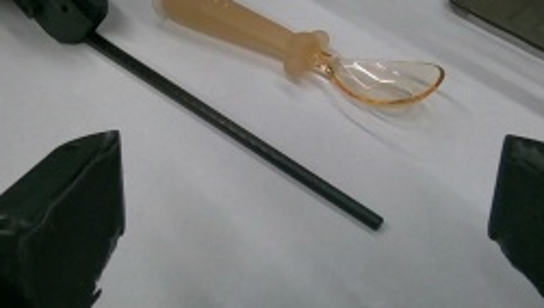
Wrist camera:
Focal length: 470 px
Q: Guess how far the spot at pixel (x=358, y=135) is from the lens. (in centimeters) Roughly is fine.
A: 17 centimeters
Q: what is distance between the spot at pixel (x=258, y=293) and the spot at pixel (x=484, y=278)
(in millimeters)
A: 65 millimeters
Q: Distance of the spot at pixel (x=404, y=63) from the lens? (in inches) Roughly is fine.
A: 8 inches
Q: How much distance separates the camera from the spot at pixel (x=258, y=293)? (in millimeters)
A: 137 millimeters
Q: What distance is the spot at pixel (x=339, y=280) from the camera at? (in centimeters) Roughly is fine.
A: 14 centimeters
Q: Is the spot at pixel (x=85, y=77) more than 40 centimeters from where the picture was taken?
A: No
